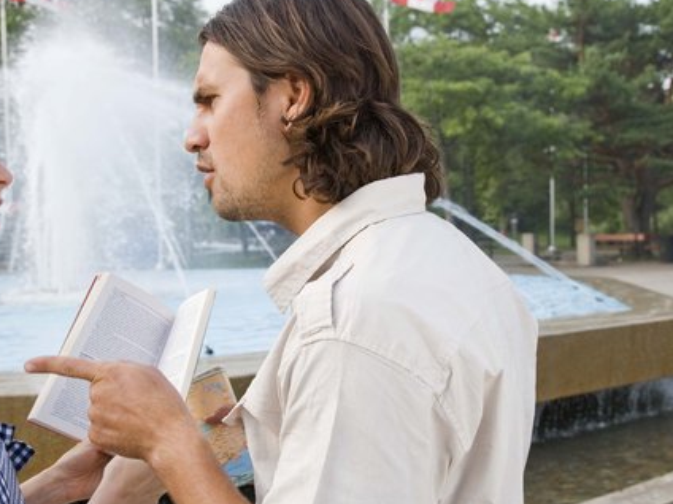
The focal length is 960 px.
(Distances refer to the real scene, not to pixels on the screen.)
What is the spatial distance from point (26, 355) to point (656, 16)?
28.9 m

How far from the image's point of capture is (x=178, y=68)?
98.4 ft

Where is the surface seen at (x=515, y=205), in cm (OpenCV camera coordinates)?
(665, -174, 3559)

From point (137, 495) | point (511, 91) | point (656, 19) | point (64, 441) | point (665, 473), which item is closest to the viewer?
point (137, 495)

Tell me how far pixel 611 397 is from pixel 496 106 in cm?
1973

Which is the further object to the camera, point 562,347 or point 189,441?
point 562,347

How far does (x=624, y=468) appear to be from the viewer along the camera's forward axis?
17.9 feet

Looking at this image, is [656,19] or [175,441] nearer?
[175,441]

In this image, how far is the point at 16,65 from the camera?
97.2 feet

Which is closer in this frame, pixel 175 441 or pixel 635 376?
pixel 175 441

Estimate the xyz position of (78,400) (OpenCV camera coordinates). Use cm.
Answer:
(-45, 26, 170)

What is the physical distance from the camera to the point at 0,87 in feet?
67.9

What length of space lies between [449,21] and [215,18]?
1149 inches

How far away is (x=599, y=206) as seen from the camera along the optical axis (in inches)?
1501

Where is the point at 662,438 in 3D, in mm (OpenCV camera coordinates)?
(2115, 1209, 6151)

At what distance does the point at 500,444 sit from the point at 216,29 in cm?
77

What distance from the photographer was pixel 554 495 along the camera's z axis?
16.3 ft

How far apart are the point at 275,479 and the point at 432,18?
96.7 ft

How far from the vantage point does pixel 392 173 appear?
1455 millimetres

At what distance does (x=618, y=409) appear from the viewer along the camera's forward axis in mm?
6747

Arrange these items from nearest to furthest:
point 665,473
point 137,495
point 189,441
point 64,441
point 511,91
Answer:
point 189,441, point 137,495, point 64,441, point 665,473, point 511,91

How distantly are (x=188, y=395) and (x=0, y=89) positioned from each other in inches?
808

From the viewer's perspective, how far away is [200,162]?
1.61 m
